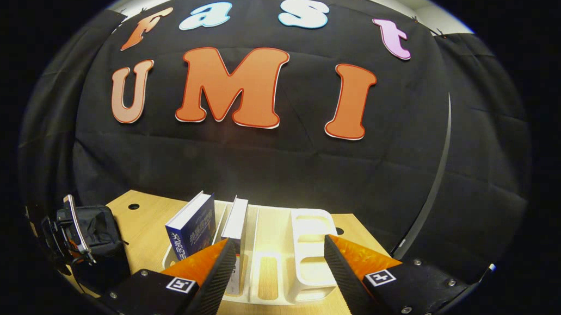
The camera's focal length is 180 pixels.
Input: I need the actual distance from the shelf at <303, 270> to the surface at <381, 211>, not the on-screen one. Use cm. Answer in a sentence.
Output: The straight-line distance between the shelf at <303, 270> and the surface at <381, 211> is 63.1cm.
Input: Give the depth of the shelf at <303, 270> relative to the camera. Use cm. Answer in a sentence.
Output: The shelf at <303, 270> appears at a camera distance of 26.0cm.
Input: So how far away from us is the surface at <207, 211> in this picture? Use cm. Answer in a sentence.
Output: Along the camera's viewing axis, the surface at <207, 211> is 32.2cm out.
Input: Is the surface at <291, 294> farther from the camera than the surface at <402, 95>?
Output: nope
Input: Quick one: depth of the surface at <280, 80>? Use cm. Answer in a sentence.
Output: The range from the camera to the surface at <280, 80> is 50.2cm.
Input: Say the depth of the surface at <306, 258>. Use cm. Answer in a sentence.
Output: From where the picture was taken, the surface at <306, 258> is about 28.2cm away.
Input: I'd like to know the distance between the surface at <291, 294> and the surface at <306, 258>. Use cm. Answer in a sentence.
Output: Taking depth into account, the surface at <291, 294> and the surface at <306, 258> are 10.3cm apart.
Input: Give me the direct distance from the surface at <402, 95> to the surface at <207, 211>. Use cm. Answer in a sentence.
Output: distance from the surface at <402, 95> to the surface at <207, 211> is roughly 79.1cm
